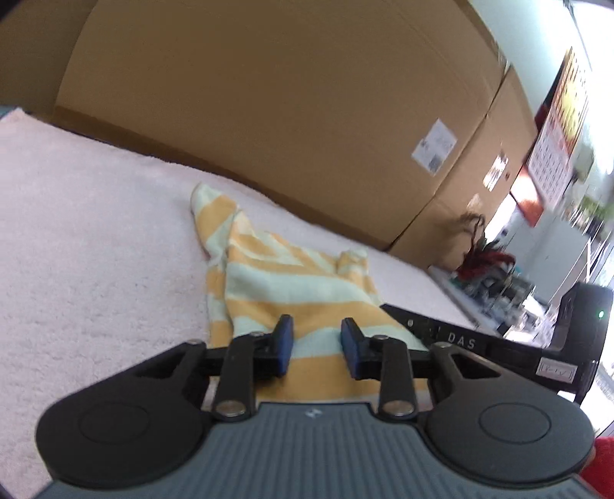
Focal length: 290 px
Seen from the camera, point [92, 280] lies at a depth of 0.13 m.
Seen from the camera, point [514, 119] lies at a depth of 0.54 m.
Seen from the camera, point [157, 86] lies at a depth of 0.28 m.
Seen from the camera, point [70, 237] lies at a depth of 0.14 m.
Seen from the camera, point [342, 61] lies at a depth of 0.34 m.
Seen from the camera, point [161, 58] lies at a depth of 0.25 m.
